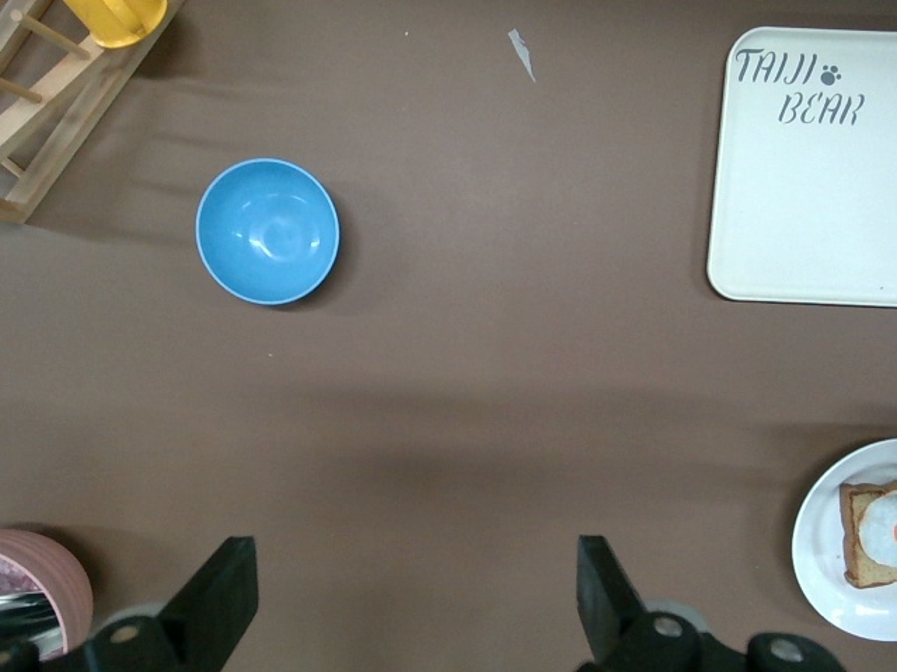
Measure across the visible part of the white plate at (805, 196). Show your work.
Actual size ≈ 26.6 cm
Opposite edges: (801, 301), (812, 29)
Size in pixels = √((812 - 801)² + (301 - 29)²) = 272 px
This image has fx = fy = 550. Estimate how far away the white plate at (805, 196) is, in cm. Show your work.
Distance from the camera = focal length × actual size / size in pixels = 550 × 26.6 / 272 = 53.8 cm
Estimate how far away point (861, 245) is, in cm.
55.2
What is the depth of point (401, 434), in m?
0.578
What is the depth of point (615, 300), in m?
0.561
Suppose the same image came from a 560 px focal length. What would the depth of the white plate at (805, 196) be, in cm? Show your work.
Distance from the camera = focal length × actual size / size in pixels = 560 × 26.6 / 272 = 54.8 cm
